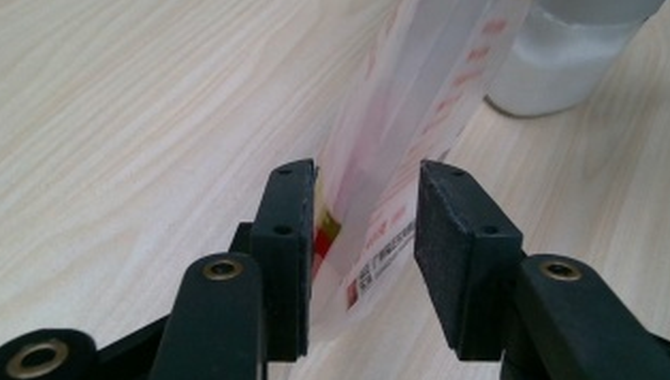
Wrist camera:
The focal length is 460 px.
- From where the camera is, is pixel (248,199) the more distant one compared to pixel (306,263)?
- Yep.
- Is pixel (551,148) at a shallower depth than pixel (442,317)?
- Nope.
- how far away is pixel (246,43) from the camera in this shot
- ~28.8 cm.
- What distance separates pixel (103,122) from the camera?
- ~24.3 cm.
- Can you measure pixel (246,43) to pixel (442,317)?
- ~24.0 cm.
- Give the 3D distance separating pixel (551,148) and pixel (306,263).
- ~22.7 cm.
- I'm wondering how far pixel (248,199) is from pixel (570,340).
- ~18.3 cm.
